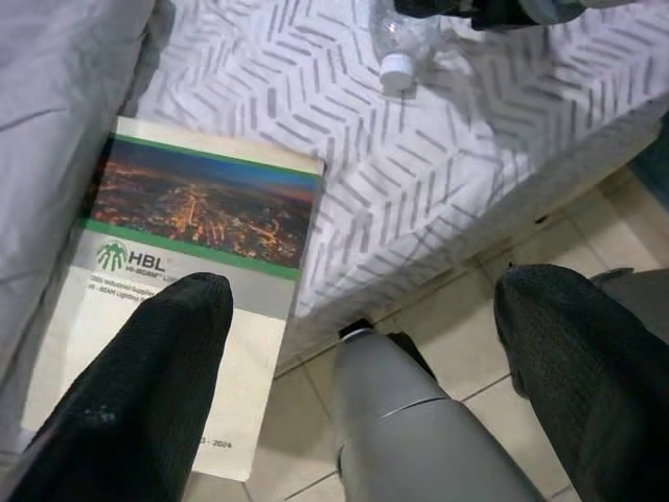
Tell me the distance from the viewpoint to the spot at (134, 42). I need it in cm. 38.7 cm
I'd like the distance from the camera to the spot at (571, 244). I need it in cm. 83.3 cm
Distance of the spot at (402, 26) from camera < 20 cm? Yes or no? no
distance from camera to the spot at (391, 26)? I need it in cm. 38.5 cm
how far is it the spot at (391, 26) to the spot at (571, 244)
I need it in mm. 638 mm
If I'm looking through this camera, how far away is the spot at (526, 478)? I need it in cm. 18.0 cm
